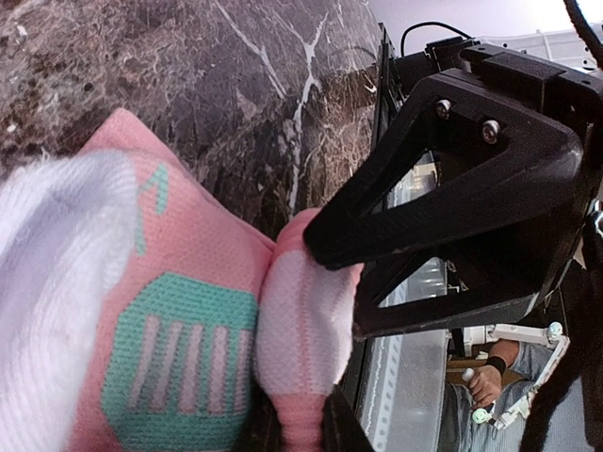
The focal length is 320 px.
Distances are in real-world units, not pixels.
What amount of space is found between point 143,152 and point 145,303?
0.04 meters

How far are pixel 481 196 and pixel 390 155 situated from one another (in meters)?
0.04

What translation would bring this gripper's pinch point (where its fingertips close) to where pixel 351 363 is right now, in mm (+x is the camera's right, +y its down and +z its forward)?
(35, 35, 102)

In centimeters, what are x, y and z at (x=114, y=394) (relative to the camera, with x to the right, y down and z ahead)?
(-4.2, 3.9, 6.2)

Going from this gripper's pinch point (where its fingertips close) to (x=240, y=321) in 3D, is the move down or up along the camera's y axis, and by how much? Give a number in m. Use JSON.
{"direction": "up", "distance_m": 0.026}

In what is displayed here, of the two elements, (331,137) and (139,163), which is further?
(331,137)

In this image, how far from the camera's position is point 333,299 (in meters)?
0.09

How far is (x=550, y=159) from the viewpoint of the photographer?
0.06m

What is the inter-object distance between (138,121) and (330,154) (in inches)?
5.65

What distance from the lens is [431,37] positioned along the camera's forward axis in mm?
557

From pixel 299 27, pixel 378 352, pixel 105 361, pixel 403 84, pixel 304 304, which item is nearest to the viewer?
pixel 105 361

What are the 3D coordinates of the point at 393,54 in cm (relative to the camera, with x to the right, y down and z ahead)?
(17.5, -30.5, 49.6)

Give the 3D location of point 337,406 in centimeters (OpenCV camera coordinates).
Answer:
(1.1, 4.5, 7.3)

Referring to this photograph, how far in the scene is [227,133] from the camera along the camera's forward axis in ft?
0.40

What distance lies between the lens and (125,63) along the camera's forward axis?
83mm

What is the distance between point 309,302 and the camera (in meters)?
0.09

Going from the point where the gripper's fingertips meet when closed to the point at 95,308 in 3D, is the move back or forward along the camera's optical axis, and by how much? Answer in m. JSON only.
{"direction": "back", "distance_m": 0.029}

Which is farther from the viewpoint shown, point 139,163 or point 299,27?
point 299,27

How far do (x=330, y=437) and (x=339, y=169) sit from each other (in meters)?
0.18

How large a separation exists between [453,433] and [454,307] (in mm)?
876

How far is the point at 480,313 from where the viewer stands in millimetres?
100

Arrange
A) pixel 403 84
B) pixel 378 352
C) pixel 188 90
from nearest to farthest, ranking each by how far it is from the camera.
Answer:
1. pixel 188 90
2. pixel 378 352
3. pixel 403 84

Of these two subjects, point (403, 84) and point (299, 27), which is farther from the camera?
point (403, 84)

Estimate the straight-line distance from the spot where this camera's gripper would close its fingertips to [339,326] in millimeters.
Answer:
25

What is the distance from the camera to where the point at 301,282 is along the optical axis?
0.09 metres

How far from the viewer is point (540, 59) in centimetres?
8.0

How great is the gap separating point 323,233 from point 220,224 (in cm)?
3.0
